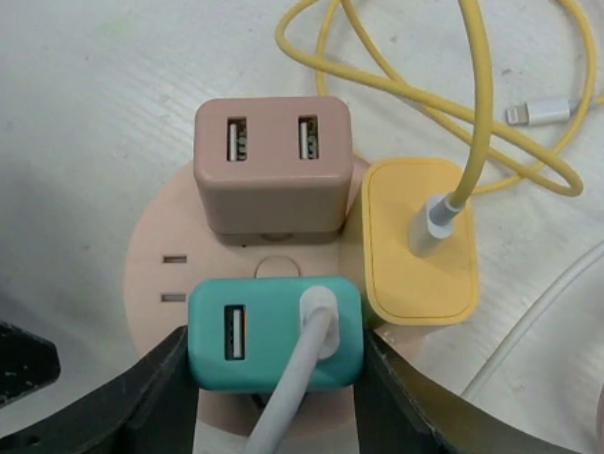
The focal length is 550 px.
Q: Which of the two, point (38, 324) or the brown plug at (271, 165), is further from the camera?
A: Point (38, 324).
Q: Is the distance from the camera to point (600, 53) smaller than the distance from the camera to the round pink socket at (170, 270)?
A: Nope.
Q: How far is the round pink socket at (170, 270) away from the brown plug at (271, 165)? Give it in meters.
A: 0.062 m.
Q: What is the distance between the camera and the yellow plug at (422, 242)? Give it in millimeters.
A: 125 mm.
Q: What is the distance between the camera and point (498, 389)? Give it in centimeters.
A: 19.6 cm.
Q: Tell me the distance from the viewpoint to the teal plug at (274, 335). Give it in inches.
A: 4.8 in.
